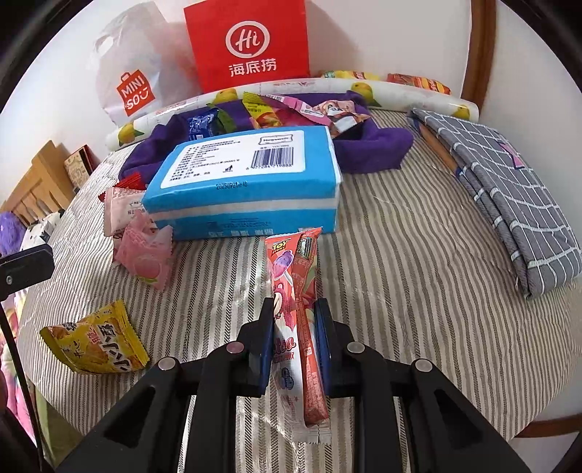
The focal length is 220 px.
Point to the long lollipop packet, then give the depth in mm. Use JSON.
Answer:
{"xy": [298, 328], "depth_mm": 91}

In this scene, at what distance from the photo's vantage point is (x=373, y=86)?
1.032ft

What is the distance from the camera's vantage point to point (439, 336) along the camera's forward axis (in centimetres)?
12.4

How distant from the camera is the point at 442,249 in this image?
16.5cm

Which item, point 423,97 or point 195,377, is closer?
point 195,377

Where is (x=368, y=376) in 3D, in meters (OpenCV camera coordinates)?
(0.024, 0.042, 0.062)

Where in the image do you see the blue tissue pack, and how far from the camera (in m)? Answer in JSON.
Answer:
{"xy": [247, 182], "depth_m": 0.141}

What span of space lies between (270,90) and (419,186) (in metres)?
0.30

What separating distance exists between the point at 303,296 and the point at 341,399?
7.2 cm

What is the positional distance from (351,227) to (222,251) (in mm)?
109

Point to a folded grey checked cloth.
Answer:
(509, 196)

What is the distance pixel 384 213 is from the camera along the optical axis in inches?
7.59

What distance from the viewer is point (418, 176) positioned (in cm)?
22.7

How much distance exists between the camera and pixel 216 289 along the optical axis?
15.8 centimetres

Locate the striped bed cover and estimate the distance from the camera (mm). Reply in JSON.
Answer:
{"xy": [399, 261], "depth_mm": 161}

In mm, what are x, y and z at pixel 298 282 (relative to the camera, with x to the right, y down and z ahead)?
(1, 16, 106)

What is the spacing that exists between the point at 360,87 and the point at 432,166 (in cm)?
20.4

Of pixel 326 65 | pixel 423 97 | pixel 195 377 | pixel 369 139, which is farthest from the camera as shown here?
pixel 326 65

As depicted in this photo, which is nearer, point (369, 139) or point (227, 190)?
point (227, 190)

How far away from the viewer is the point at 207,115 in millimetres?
245

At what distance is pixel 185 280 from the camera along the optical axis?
0.16 meters
